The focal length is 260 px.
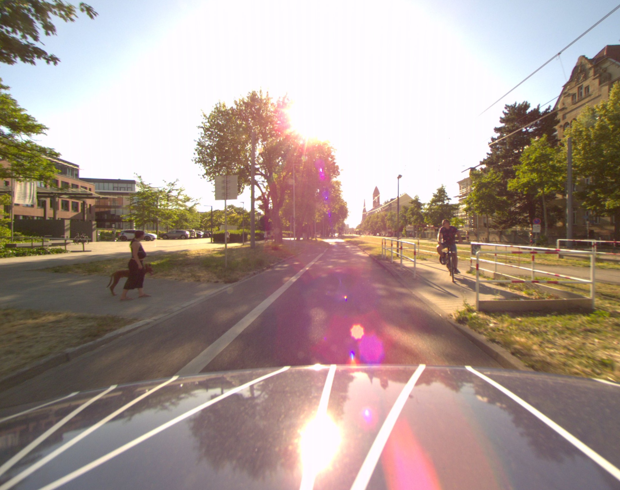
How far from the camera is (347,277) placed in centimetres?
986

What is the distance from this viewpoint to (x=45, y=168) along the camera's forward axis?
12.7 meters

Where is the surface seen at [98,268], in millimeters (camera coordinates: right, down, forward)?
(-8342, 914, 11386)

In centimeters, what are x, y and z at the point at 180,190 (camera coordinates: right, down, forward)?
(-2594, -1120, 5590)

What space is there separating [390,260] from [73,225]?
118ft

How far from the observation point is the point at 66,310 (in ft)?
20.8

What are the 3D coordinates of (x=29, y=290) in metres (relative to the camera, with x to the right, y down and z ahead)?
(-7.48, 1.21, 7.89)

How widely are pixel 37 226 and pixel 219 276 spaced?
2975 cm

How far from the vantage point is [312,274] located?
36.2 feet

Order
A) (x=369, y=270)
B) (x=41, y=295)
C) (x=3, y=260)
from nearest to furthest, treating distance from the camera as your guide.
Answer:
(x=41, y=295), (x=369, y=270), (x=3, y=260)

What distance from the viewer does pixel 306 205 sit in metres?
40.9

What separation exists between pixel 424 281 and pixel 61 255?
19.6m

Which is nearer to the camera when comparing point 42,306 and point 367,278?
point 42,306

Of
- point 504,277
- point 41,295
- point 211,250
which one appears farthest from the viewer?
point 211,250

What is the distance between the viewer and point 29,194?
20.8m

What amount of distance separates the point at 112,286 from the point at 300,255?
43.1ft

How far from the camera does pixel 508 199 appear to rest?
35.3 metres

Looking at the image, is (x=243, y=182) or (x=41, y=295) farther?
(x=243, y=182)

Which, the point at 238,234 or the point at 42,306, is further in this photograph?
the point at 238,234

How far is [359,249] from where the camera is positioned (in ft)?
86.0

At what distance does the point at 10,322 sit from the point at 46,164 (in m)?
14.5

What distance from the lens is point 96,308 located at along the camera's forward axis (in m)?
6.48

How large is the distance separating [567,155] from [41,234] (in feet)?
167
